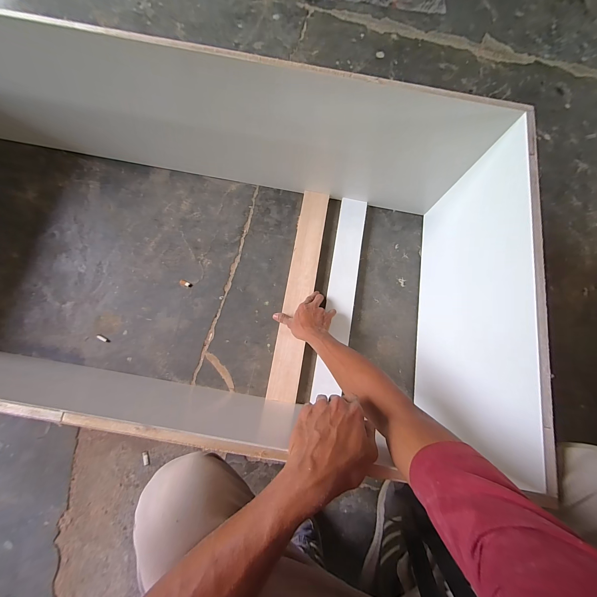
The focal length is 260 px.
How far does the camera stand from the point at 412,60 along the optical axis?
88.7 cm

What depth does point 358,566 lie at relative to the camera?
54.7cm

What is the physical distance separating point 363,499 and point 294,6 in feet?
5.003

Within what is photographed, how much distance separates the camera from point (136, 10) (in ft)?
2.773

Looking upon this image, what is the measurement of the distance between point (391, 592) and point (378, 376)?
401mm

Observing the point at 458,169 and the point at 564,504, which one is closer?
the point at 564,504

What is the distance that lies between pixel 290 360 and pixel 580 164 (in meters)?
1.140

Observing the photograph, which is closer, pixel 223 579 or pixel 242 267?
pixel 223 579

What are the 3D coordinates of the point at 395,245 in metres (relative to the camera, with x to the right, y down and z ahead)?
(0.284, -0.153, 0.747)

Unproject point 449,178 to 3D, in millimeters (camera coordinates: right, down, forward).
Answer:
(392, -310, 663)

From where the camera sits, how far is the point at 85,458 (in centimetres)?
59.0

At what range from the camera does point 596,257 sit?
76.0cm

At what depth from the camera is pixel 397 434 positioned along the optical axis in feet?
1.031

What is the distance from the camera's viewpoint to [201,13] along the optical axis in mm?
871

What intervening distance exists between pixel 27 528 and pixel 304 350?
70.9cm

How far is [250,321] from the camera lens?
0.678 m

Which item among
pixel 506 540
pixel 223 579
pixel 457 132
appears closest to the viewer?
pixel 506 540

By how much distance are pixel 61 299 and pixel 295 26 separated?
3.729 ft

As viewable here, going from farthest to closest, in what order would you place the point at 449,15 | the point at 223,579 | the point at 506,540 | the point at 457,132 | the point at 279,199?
the point at 449,15, the point at 279,199, the point at 457,132, the point at 223,579, the point at 506,540

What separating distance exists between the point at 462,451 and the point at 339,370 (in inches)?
8.66

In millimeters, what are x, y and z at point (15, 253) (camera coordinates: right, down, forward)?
(-753, -119, 682)

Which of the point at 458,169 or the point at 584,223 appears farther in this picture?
the point at 584,223

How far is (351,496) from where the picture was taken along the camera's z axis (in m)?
0.595
